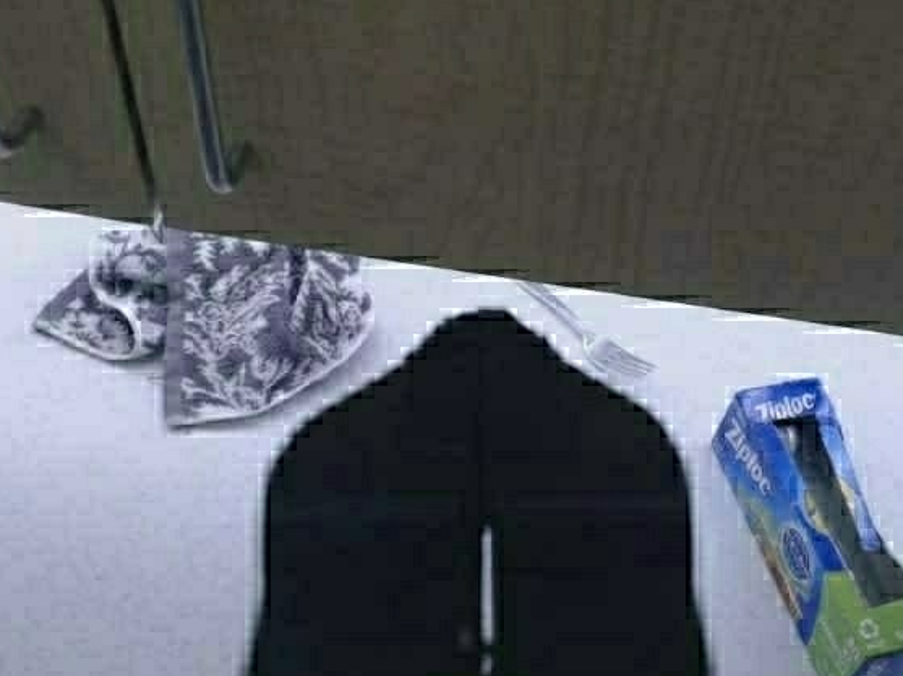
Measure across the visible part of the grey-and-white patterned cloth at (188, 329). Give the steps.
Real span ≈ 22.2 cm
Opposite edges: (44, 309), (352, 353)
Apparent span = √((352 − 44)² + (353 − 309)²) = 311 px
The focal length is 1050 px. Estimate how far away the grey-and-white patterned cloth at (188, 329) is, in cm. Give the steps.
Distance = focal length × real span ÷ apparent span = 1050 × 22.2 ÷ 311 = 75.0 cm
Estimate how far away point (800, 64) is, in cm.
30.3
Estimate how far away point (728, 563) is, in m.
0.648
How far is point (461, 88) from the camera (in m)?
0.324
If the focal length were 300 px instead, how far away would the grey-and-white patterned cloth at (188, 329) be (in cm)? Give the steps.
Distance = focal length × real span ÷ apparent span = 300 × 22.2 ÷ 311 = 21.4 cm
